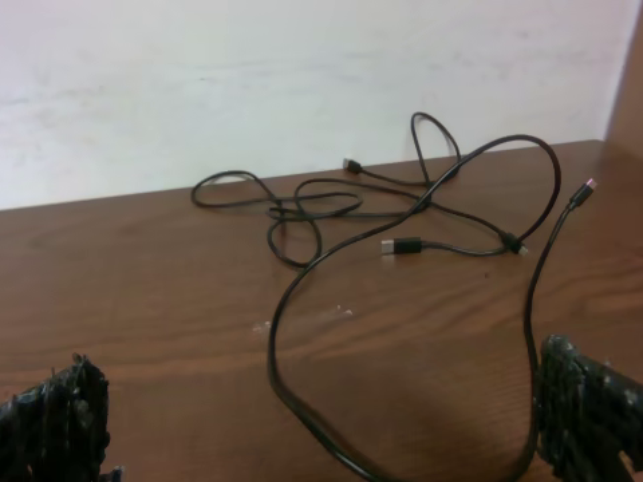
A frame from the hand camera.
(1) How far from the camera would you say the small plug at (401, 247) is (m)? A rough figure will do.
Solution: 0.44
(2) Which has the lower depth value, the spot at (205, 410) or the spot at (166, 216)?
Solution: spot at (205, 410)
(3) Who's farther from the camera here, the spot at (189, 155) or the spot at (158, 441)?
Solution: spot at (189, 155)
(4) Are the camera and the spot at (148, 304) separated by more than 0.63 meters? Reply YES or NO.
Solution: NO
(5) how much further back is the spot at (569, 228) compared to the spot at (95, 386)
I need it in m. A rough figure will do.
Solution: 0.37
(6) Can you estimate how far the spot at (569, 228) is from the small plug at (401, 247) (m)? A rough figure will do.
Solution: 0.18
